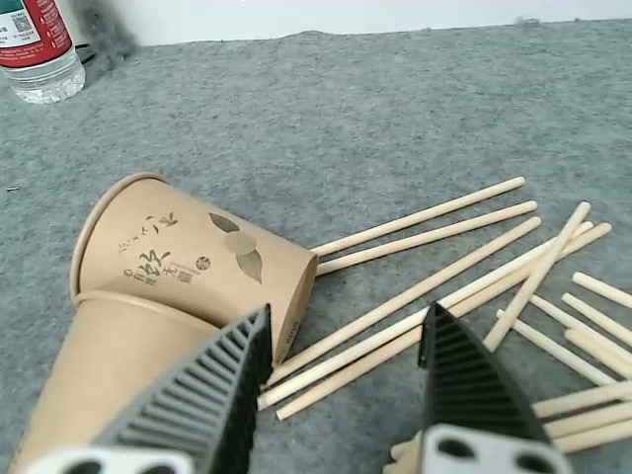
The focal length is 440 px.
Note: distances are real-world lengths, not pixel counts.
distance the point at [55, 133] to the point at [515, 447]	38.1 cm
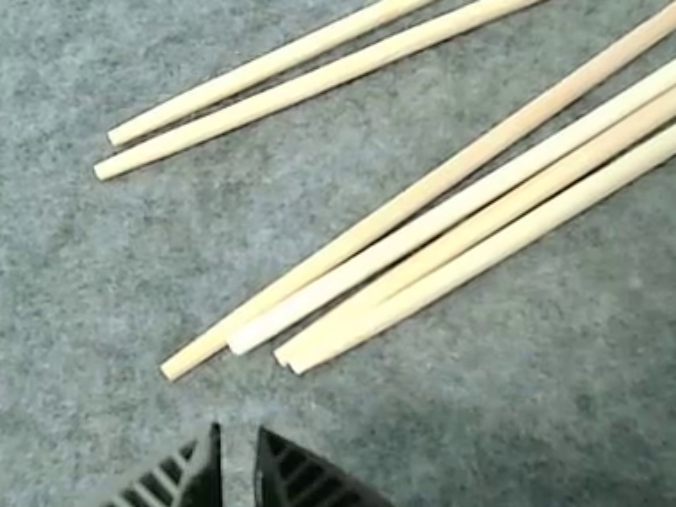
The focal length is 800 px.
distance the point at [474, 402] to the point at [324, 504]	6.2 cm
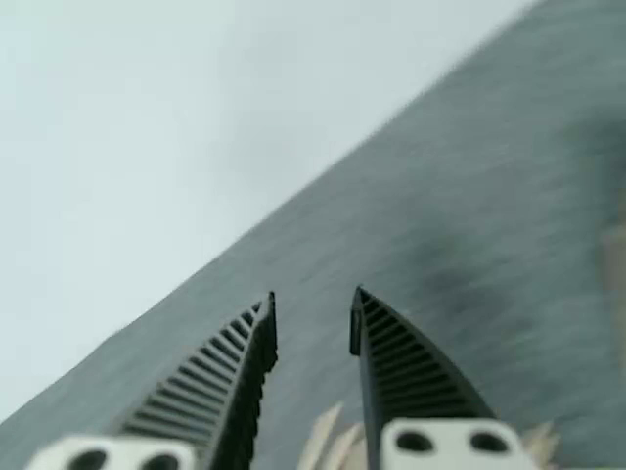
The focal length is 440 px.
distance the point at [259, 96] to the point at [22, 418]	40.4 cm
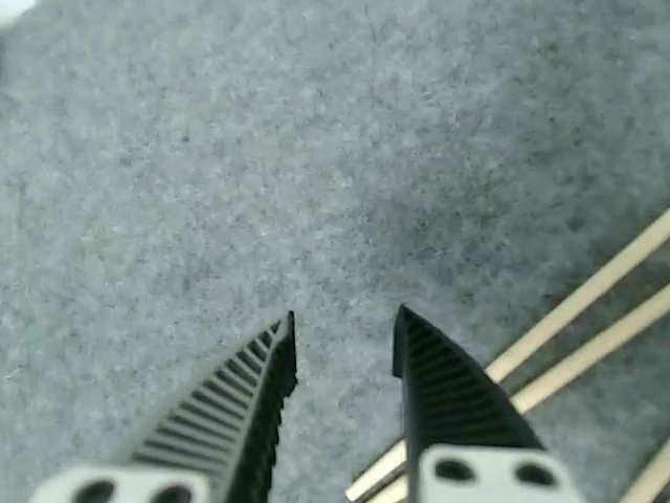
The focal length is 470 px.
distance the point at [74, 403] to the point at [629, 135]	26.1 cm
